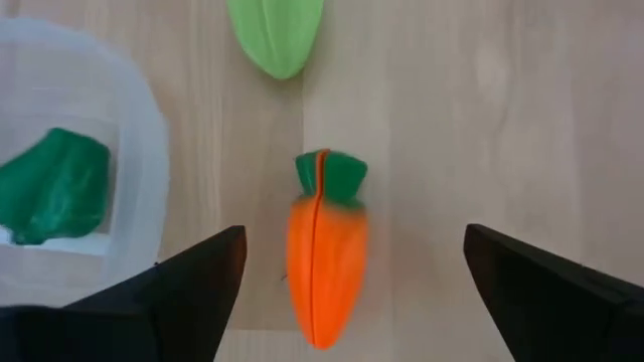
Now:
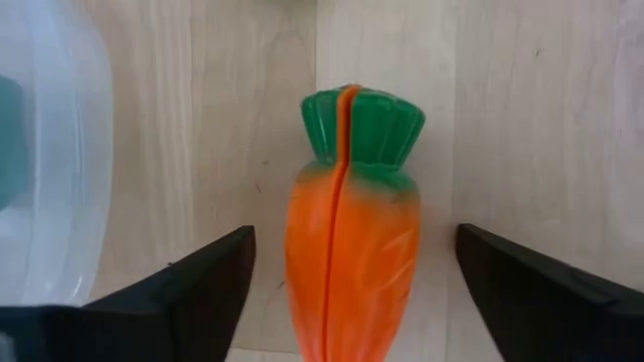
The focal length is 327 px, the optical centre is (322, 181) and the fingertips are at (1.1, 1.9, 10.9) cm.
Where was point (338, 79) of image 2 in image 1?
[316, 145]
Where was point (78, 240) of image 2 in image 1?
[141, 254]
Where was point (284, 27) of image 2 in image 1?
[282, 113]
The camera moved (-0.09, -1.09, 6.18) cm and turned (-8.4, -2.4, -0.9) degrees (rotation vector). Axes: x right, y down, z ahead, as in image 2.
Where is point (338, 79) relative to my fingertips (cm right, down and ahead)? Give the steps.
In image 1: (316, 145)
Lens distortion: small
With the camera's turn undone = (316, 145) rotated by (8.4, 2.4, 0.9) degrees = (331, 95)
Parallax in y = 95 - 79 = 16 px
Pixels from centre = 95 - 181 = -86 px
Depth = (focal length · move down - pixels from centre · move ahead) / parallax = (327 · (-1.09) - (-86) · 6.18) / 16 = (-356.43 - (-531.48)) / 16 = 175.05 / 16 = 10.9 cm
Right of the camera = (x - centre x) · depth / focal length = (338 - 322) · 10.9 / 327 = 0.5 cm
Down from the camera = (y - centre y) · depth / focal length = (79 - 181) · 10.9 / 327 = -3.4 cm
From the fingertips = (right, down, depth) - fingertips = (0.5, -3.4, 10.9) - (1.1, 1.9, 10.9) = (-0.6, -5.3, 0.0) cm
Between the fingers? no
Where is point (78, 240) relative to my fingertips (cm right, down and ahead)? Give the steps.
In image 1: (141, 254)
Lens distortion: small
With the camera's turn undone = (141, 254) rotated by (8.4, 2.4, 0.9) degrees = (161, 201)
Parallax in x = 161 - 78 = 83 px
Pixels from centre = 161 - 322 = -161 px
Depth = (focal length · move right - pixels from centre · move ahead) / parallax = (327 · (-0.09) - (-161) · 6.18) / 83 = (-29.43 - (-994.98)) / 83 = 965.55 / 83 = 11.6 cm
Right of the camera = (x - centre x) · depth / focal length = (78 - 322) · 11.6 / 327 = -8.7 cm
Down from the camera = (y - centre y) · depth / focal length = (240 - 181) · 11.6 / 327 = 2.1 cm
From the fingertips = (right, down, depth) - fingertips = (-8.7, 2.1, 11.6) - (1.1, 1.9, 10.9) = (-9.8, 0.2, 0.7) cm
Between the fingers? no
